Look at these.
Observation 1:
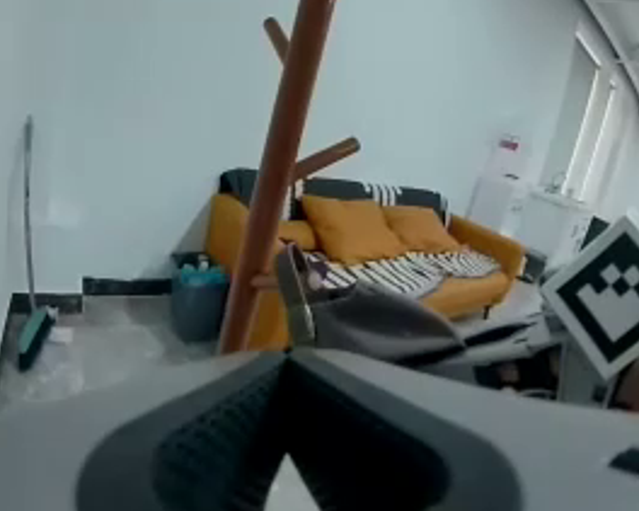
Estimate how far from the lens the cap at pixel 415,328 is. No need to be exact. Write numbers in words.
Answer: eleven inches
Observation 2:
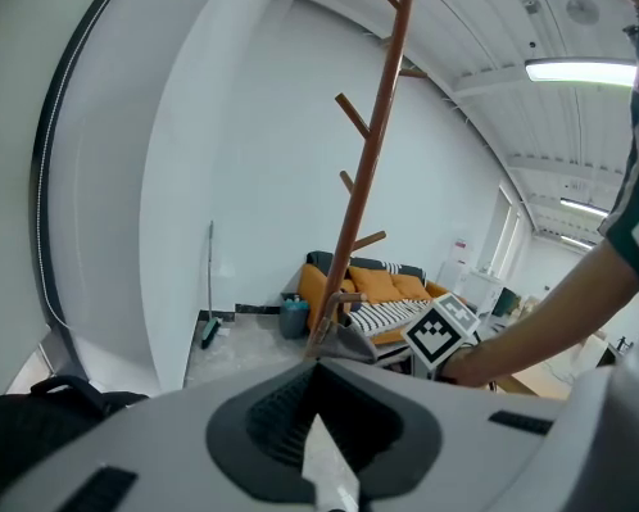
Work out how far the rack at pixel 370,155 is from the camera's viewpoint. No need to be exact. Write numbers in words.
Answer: thirteen inches
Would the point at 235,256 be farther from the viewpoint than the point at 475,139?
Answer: no
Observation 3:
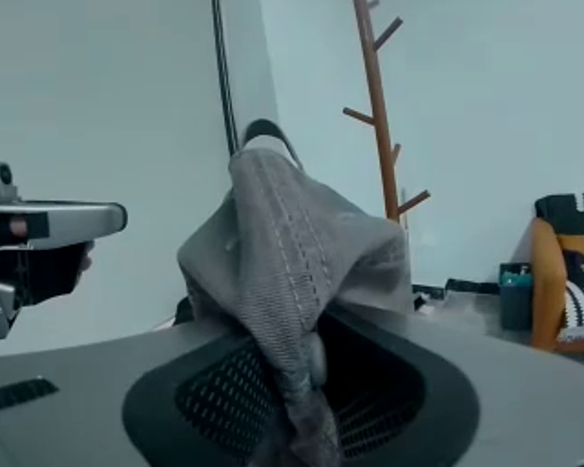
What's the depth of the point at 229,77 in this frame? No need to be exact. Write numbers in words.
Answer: thirty-six inches
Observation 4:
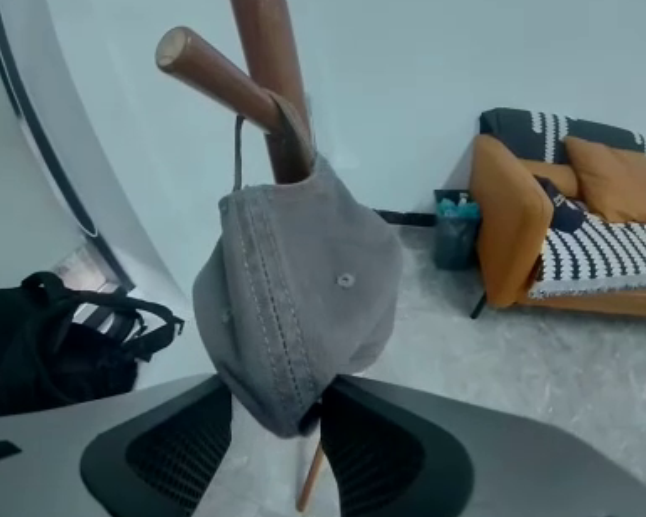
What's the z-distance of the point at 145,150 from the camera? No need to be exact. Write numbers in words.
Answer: sixteen inches
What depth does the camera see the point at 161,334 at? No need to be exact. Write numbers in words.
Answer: twenty-four inches
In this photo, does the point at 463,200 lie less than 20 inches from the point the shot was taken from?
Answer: no
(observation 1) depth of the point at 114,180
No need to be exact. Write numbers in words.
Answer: forty-seven inches
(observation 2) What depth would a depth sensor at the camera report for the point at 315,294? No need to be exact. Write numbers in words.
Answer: fifty-three inches
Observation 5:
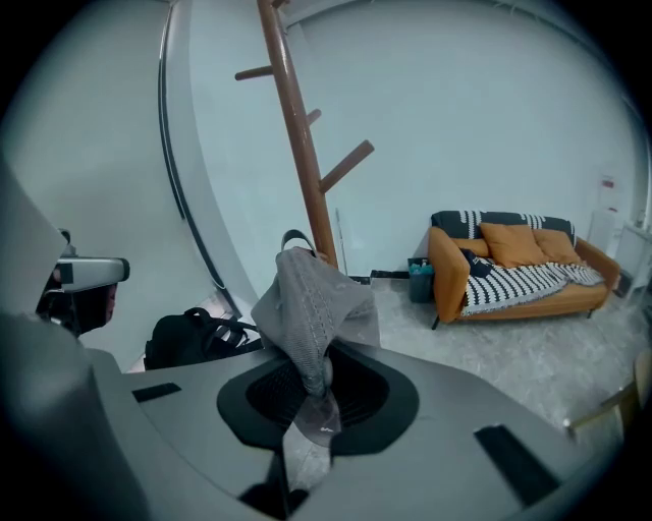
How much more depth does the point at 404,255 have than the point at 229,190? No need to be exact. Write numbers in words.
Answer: thirty-one inches
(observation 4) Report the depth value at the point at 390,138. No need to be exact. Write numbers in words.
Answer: forty-three inches
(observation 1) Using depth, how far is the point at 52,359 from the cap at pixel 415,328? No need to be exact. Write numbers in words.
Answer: fifty-one inches
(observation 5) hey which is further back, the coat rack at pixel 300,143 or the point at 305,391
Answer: the coat rack at pixel 300,143
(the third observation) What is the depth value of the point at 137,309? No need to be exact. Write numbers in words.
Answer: thirty-four inches
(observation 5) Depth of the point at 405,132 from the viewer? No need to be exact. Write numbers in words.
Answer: thirty-two inches
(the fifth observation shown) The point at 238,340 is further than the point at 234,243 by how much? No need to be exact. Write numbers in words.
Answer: nine inches
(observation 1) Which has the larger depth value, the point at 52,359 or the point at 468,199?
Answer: the point at 468,199
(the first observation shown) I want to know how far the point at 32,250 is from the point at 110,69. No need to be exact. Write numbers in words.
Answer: twenty-nine inches
